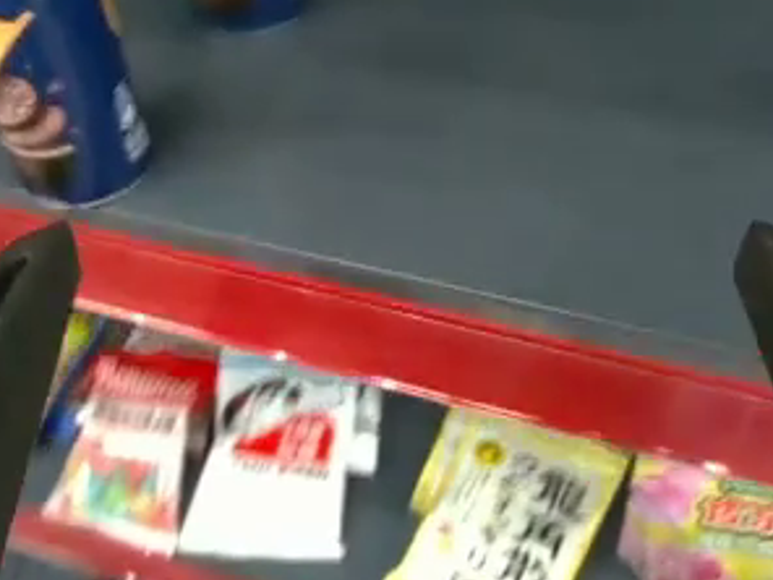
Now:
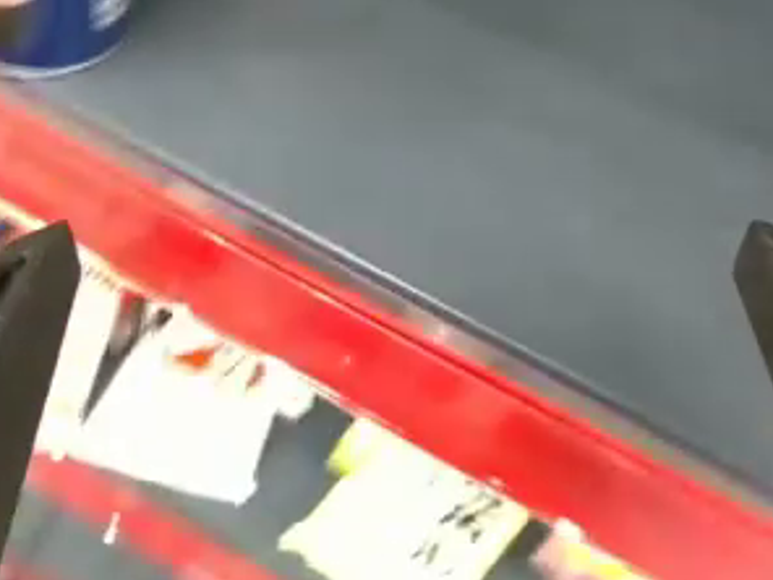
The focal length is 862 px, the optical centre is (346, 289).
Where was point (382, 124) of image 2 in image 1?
[362, 175]
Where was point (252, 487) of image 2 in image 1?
[342, 550]
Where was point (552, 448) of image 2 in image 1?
[548, 379]
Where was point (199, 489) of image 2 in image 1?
[297, 555]
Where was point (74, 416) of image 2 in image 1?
[170, 523]
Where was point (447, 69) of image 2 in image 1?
[405, 123]
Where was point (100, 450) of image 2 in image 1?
[203, 543]
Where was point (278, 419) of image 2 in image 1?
[351, 475]
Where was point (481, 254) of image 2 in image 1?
[459, 250]
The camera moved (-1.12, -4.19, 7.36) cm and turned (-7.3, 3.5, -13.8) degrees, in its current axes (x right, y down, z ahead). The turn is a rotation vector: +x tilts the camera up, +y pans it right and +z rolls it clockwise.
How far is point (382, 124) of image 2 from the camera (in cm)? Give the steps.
In image 1: (362, 175)
Lens distortion: small
Without the rotation = (362, 175) rotated by (7.3, -3.5, 13.8) degrees = (350, 63)
Disparity in y = 63 - 124 = -61 px
Pixels from centre = 63 - 289 = -226 px
Depth = (focal length * move down - pixels from centre * move ahead) / disparity = (862 * (-4.19) - (-226) * 7.36) / (-61) = (-3611.78 - (-1663.36)) / (-61) = -1948.42 / (-61) = 31.9 cm
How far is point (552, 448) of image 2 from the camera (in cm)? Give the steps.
In image 1: (548, 379)
Lens distortion: small
Without the rotation = (548, 379) rotated by (7.3, -3.5, 13.8) degrees = (479, 308)
Disparity in y = 308 - 448 = -140 px
Pixels from centre = 308 - 289 = 19 px
Depth = (focal length * move down - pixels from centre * move ahead) / disparity = (862 * (-4.19) - 19 * 7.36) / (-140) = (-3611.78 - 139.84) / (-140) = -3751.62 / (-140) = 26.8 cm
